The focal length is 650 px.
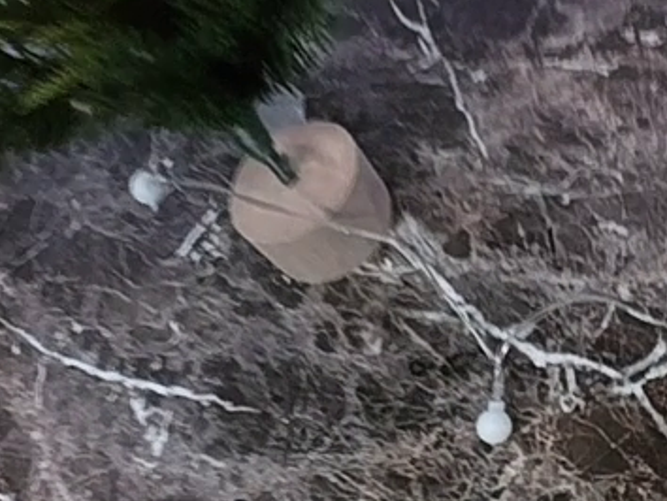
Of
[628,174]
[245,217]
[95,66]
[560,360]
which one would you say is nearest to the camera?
[95,66]

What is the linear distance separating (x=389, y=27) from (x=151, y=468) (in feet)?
1.081

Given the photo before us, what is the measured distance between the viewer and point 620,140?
31.4 cm

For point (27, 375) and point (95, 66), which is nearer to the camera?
point (95, 66)

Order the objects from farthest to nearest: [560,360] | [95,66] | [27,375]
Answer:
[27,375] > [560,360] > [95,66]

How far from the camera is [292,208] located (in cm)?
32.7

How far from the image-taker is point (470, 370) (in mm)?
297

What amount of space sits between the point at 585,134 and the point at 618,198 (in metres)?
0.046

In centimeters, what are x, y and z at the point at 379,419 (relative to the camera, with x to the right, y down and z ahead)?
(2.1, 8.2, 30.6)

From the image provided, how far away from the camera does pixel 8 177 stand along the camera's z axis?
592 mm

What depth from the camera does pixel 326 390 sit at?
0.326m

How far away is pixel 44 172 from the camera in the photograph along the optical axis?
559mm

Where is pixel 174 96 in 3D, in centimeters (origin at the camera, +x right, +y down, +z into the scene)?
(-5.6, -5.2, 21.5)

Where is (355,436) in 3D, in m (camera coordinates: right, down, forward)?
(0.010, 0.091, 0.307)

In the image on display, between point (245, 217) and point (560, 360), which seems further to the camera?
point (245, 217)

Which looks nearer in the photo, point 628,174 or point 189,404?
point 628,174

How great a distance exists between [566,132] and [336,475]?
21.7 cm

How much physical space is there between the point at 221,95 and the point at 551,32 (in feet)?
0.778

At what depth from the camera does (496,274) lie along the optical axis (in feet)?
1.028

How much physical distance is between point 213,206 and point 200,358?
0.108 metres

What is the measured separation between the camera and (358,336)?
1.092 feet

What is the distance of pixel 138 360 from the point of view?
15.56 inches

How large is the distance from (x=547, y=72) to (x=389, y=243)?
0.457ft
